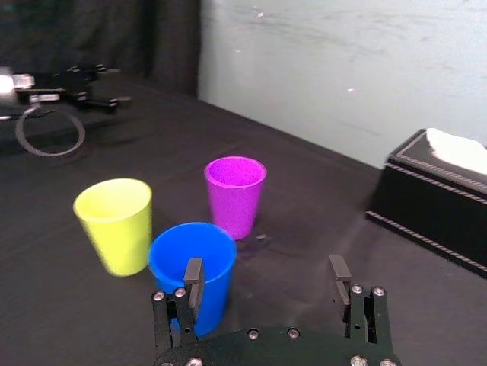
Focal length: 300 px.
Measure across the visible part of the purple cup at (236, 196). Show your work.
True size ~ 5.6 cm
Edge pixels: (208, 189), (258, 202)
Size in the image = sqrt((258 - 208)**2 + (202 - 189)**2) = 52 px
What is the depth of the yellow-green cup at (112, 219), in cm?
30.0
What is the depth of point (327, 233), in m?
0.37
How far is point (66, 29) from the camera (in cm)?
77.0
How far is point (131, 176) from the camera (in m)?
0.45
